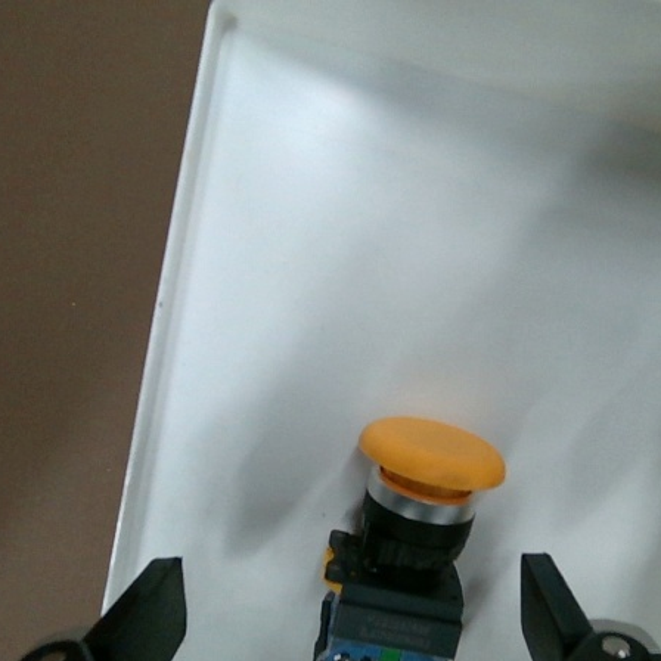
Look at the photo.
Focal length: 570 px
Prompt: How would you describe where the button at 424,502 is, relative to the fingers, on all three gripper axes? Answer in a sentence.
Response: My fingers reach the button at 424,502 once I move 2.0 centimeters right, 2.3 centimeters up and 1.2 centimeters back.

